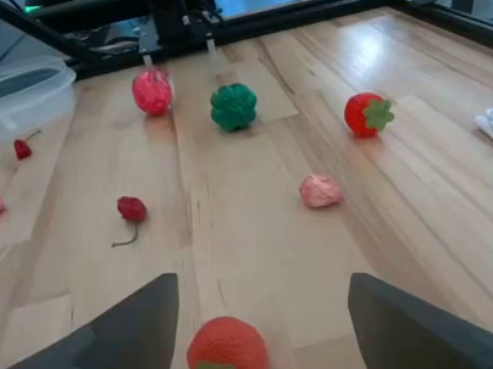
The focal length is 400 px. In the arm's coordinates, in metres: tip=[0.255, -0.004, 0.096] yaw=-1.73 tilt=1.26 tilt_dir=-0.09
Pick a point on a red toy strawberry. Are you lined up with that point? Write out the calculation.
Red toy strawberry: pixel (370, 116)
Where the gripper would land if lowered vertically: below the picture
Gap right in the picture ≈ 0.094 m
Gap up in the picture ≈ 0.252 m
Picture right, in the arm's axes = (cos(yaw), sin(yaw)) = (cos(-1.73), sin(-1.73)) = (-0.159, -0.987)
Picture up, in the arm's axes = (-sin(yaw), cos(yaw)) = (0.987, -0.159)
Move = gap right × picture right + gap up × picture up = 0.094 × (-0.159, -0.987) + 0.252 × (0.987, -0.159) = (0.234, -0.133) m
Goal = tip + move = (0.255, -0.004) + (0.234, -0.133) = (0.489, -0.137) m
Distance to move = √(0.234² + (-0.133)²) = 0.269 m
Lined up (within 0.02 m)? 0.269 ≥ 0.02, so no
